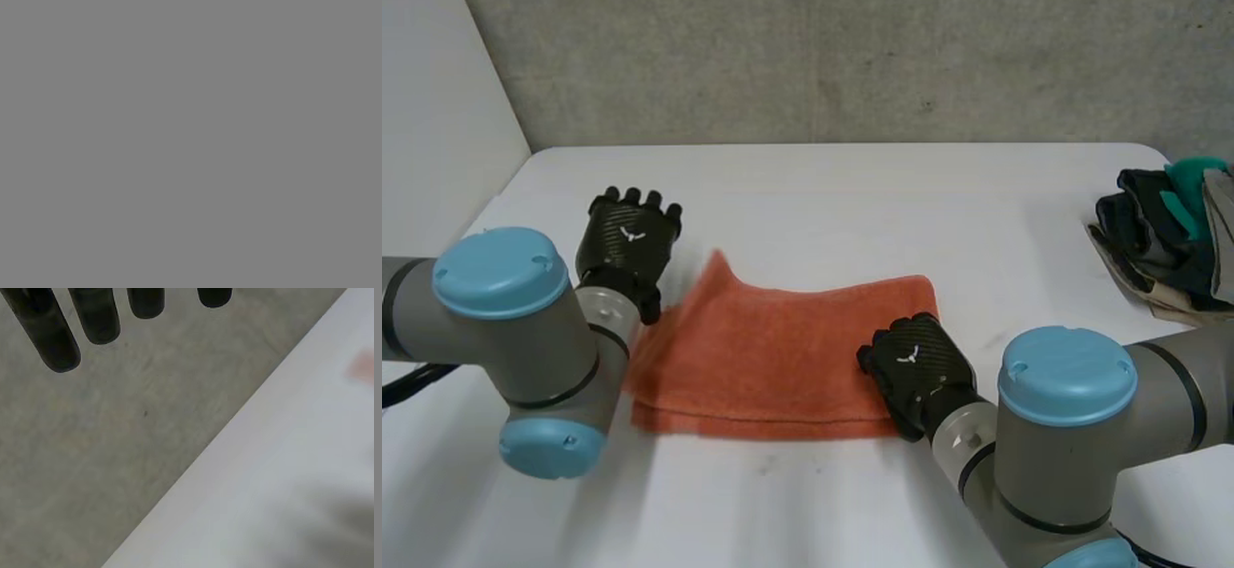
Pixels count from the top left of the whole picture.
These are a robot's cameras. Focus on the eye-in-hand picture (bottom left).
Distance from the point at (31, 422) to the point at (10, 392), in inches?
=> 1.8 in.
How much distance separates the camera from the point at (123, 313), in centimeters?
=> 59.8 cm.
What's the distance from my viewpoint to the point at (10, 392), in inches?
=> 23.1 in.
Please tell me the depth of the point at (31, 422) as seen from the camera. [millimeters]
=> 596 mm.
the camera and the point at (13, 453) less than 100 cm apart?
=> Yes.
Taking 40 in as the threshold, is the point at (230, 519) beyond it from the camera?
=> No.
